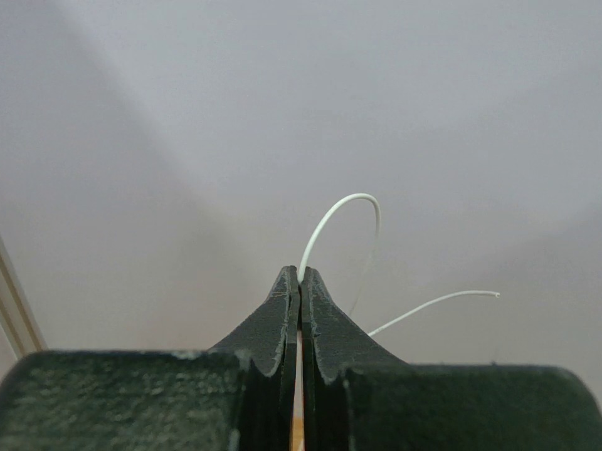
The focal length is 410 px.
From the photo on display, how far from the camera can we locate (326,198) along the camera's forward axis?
473 millimetres

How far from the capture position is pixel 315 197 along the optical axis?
0.473 meters

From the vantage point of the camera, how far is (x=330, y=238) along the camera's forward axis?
501 mm

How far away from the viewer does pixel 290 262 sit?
1.723ft

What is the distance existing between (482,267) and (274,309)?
1.527 ft

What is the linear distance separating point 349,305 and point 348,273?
0.179ft

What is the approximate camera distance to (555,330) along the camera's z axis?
1.798ft

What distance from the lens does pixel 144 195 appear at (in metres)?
0.489

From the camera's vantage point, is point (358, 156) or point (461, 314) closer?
point (358, 156)

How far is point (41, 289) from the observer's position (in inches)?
23.14

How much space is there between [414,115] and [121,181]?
1.116ft

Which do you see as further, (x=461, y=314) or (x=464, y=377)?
(x=461, y=314)

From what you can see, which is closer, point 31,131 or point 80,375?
point 80,375

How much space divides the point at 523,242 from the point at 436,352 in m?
0.210

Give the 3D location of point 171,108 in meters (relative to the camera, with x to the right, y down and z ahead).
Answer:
(-0.137, -0.123, 0.430)

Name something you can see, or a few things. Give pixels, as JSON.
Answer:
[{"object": "white cable", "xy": [325, 219]}]

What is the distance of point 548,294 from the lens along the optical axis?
1.699 ft

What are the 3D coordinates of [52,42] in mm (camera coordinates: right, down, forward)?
(-246, -181, 402)
